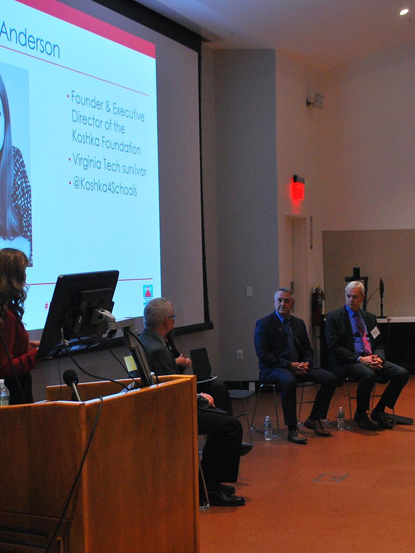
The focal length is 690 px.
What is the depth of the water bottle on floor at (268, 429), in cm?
577.0
